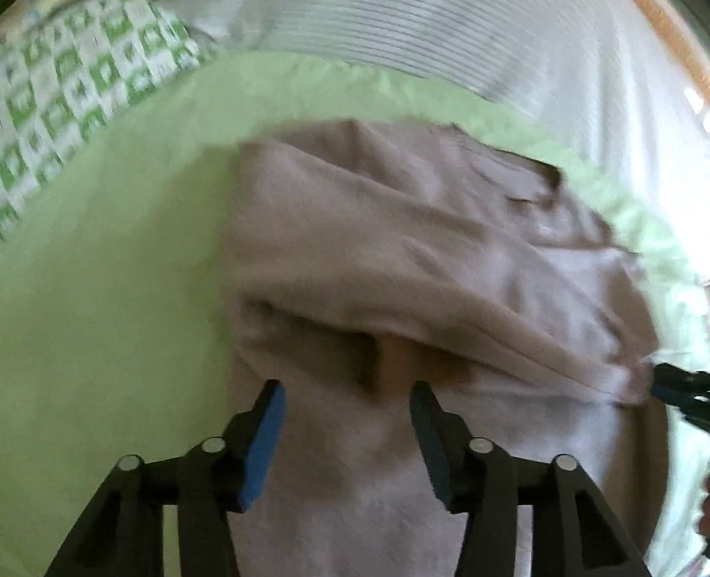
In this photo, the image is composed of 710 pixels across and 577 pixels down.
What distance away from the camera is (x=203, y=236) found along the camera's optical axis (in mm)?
182

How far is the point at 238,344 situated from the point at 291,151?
15.1 centimetres

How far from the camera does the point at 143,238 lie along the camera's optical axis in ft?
0.558

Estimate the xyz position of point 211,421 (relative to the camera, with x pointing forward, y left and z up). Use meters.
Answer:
(0.134, 0.074, -0.068)

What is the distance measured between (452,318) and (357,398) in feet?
0.222

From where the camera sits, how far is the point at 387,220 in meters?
0.207

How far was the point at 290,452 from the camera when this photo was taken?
0.451 feet

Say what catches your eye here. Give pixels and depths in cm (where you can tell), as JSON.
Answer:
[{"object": "striped pillow", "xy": [403, 24]}, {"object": "pale pink sweater", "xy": [403, 254], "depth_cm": 18.3}, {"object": "green-and-white checked cloth", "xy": [53, 96]}]

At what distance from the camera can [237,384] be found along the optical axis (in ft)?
0.482

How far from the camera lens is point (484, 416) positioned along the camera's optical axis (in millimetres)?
173

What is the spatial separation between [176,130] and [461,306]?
281 mm

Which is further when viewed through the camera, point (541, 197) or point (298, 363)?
point (541, 197)

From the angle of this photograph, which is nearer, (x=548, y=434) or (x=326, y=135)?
(x=548, y=434)

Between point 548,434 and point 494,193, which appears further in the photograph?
point 494,193

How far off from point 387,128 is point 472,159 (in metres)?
0.095

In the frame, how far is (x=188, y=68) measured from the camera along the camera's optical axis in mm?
261

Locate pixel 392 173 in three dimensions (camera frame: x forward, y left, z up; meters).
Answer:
(0.235, -0.031, 0.094)

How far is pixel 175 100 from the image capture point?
242mm
